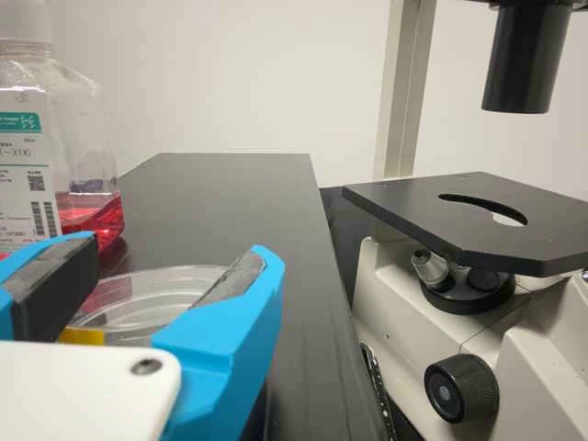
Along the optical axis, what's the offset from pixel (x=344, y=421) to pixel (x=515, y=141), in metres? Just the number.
0.888
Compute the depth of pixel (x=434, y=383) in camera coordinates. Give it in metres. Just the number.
0.304
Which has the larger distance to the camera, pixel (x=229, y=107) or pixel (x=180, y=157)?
pixel (x=229, y=107)
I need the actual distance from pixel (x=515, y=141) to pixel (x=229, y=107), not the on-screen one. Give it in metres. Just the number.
0.745
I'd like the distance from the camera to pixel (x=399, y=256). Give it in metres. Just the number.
0.431
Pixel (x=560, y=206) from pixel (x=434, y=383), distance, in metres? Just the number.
0.192
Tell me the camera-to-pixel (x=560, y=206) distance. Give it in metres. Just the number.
0.352
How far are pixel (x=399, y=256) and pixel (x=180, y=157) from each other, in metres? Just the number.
0.401
